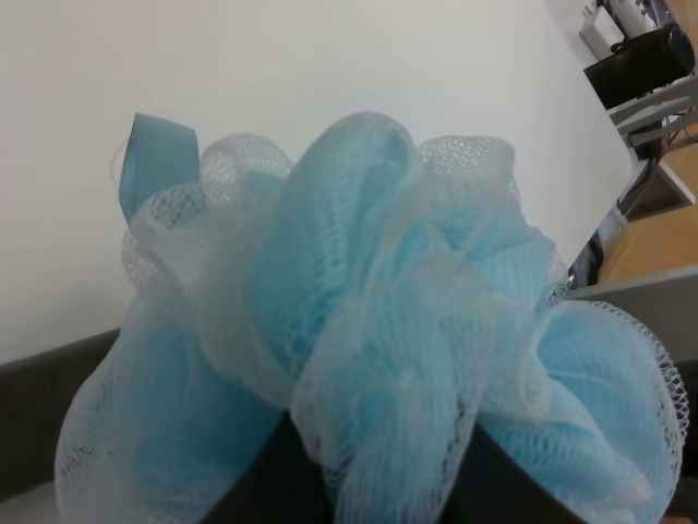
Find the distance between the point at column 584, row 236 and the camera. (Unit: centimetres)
about 60.4 centimetres

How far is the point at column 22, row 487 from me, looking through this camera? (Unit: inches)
about 11.2 inches

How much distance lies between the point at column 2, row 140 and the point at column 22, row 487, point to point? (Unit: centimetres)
about 16.2 centimetres

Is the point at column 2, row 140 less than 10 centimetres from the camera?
nope

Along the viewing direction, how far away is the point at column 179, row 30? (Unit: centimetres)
about 39.7 centimetres

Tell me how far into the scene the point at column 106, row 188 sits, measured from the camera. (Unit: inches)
about 13.7 inches

